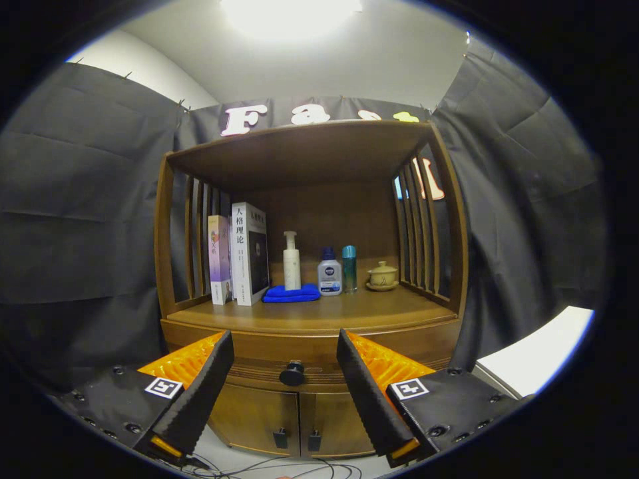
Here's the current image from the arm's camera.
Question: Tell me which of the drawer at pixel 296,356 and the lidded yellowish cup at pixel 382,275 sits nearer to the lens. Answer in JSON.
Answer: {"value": "drawer"}

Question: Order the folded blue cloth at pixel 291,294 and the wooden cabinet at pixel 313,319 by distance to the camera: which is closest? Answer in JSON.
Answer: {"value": "wooden cabinet"}

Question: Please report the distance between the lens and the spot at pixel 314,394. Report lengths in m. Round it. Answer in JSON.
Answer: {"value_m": 0.27}

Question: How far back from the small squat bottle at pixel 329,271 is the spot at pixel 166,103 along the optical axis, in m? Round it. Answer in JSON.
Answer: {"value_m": 0.39}

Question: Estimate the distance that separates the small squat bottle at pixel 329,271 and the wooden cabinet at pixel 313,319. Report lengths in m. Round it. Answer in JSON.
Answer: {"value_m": 0.20}

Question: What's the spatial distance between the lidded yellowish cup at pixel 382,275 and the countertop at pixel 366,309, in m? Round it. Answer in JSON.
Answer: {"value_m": 0.17}

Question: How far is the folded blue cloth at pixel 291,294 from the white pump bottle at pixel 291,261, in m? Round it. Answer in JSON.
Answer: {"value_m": 0.11}

